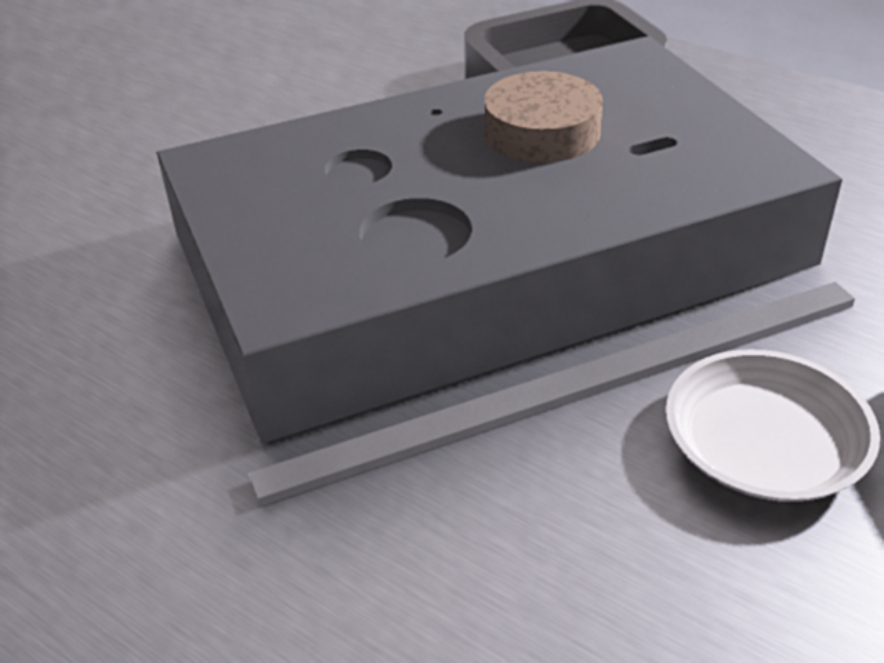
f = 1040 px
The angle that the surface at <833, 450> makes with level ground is 0°.
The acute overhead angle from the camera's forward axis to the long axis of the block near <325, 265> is 69°.
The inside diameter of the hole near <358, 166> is 0.02 meters.
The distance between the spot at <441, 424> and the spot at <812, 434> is 0.10 meters.
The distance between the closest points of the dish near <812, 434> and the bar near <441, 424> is 0.01 meters.
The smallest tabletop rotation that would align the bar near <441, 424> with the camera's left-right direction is 23°.
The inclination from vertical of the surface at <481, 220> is 90°.
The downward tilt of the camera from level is 41°.
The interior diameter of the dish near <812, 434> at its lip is 0.05 meters.
